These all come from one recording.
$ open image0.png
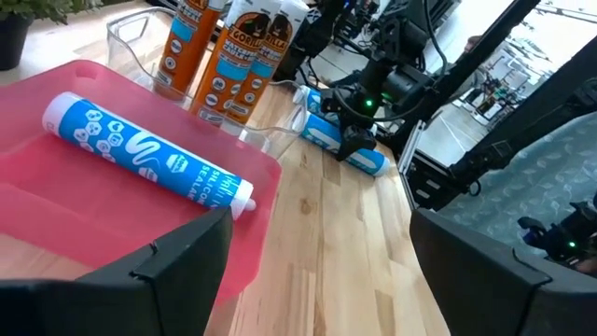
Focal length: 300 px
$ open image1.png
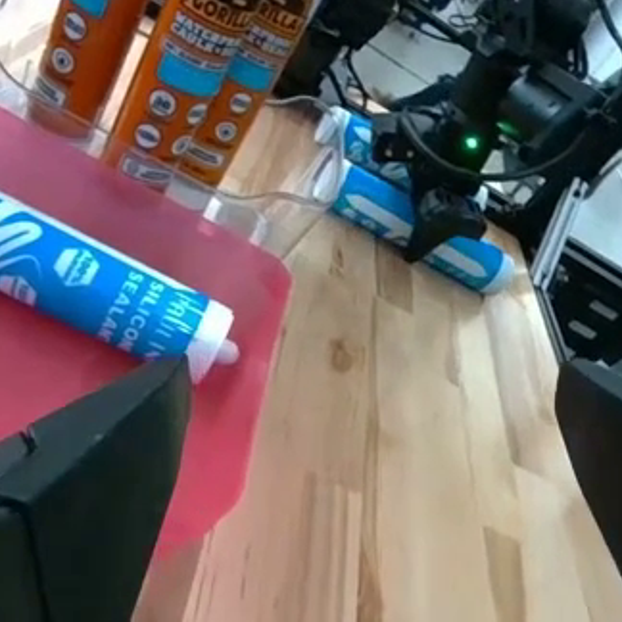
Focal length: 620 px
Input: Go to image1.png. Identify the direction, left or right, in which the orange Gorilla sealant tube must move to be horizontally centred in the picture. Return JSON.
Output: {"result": "right"}
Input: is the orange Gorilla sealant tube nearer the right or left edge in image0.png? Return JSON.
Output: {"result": "left"}
